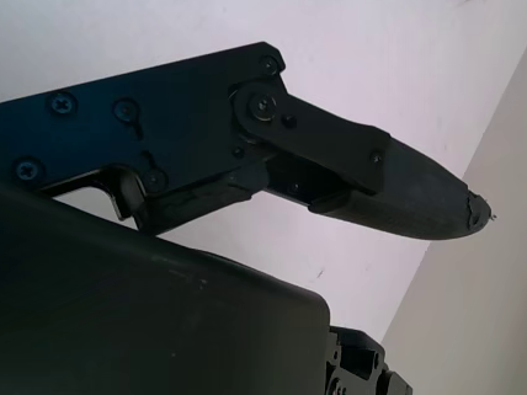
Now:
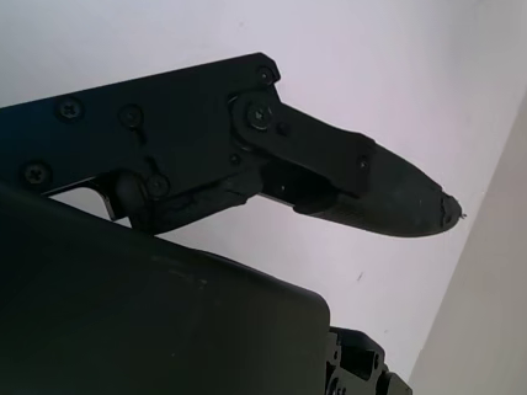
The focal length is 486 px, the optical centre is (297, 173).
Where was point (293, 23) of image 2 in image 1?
[259, 20]
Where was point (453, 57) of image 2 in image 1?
[428, 59]
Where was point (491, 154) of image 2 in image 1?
[465, 157]
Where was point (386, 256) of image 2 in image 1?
[349, 255]
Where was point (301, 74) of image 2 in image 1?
hidden
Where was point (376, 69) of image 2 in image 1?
[346, 69]
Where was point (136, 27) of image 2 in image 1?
[89, 18]
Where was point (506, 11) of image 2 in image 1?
[486, 16]
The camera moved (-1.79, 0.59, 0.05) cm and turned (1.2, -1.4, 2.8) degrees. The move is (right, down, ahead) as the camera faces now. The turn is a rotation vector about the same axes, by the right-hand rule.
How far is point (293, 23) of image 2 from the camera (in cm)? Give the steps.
Same point in image 1: (259, 20)
Lens distortion: small
Corrected for the turn = (259, 20) rotated by (-1.2, 1.4, -2.8) degrees = (264, 33)
Disparity in x = 264 - 293 = -29 px
Pixels from centre = 264 - 297 = -33 px
Depth = (focal length * move right - pixels from centre * move ahead) / disparity = (486 * (-1.79) - (-33) * 0.05) / (-29) = (-869.94 - (-1.65)) / (-29) = -868.29 / (-29) = 29.9 cm
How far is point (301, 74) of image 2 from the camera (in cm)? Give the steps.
Same point in image 1: hidden, so can't triangulate
Depth by eye: about 30.6 cm
